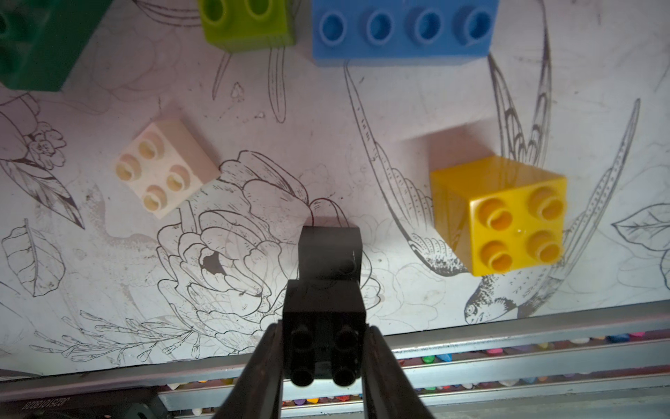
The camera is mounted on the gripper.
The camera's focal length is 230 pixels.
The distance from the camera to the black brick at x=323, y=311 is 3.4 inches.
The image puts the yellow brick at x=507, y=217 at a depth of 3.2 inches.
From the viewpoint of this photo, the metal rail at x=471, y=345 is 6.0 inches away.
